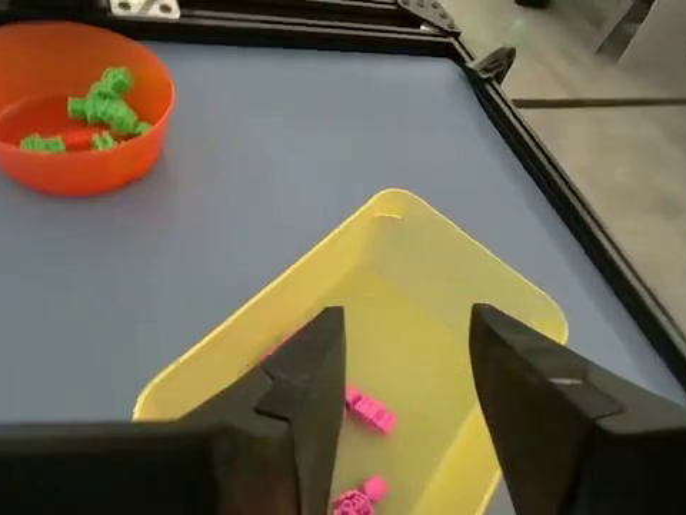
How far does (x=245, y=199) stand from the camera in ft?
1.043

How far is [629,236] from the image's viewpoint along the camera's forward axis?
5.727 feet

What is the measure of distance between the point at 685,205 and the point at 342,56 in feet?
7.090

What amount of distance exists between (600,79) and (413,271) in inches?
111.93

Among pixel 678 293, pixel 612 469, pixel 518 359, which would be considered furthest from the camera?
pixel 678 293

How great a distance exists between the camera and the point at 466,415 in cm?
26.5

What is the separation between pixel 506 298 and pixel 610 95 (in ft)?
8.969

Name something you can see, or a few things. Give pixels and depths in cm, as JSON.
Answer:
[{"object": "yellow bin", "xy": [442, 279], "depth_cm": 28.0}, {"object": "orange bowl", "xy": [49, 169], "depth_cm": 26.0}]

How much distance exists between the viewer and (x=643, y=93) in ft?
8.438

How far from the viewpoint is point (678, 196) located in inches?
79.25

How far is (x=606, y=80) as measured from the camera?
2557 millimetres

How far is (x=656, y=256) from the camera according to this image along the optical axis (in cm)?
171.6

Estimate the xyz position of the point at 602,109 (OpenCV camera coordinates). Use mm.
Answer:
(1327, -756, 2323)

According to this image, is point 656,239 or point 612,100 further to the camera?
point 612,100

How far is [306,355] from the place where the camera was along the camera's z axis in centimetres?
8.0

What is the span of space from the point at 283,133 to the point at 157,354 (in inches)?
7.69

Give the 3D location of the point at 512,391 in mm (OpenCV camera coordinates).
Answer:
(30, 24, 82)

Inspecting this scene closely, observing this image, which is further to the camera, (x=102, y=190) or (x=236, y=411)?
(x=102, y=190)
